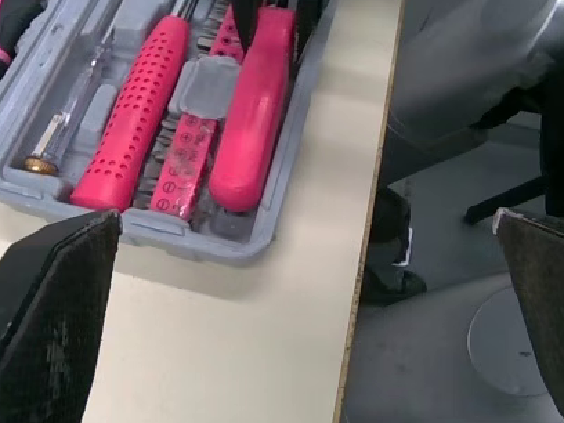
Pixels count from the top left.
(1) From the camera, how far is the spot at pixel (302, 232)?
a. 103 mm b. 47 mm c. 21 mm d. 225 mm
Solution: d.
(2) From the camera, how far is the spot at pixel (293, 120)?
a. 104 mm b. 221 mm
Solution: b.
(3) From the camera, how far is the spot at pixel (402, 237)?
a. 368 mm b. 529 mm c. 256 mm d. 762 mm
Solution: d.
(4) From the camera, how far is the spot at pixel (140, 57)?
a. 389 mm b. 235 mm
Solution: b.
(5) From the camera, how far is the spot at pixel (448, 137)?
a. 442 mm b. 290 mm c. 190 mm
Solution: a.
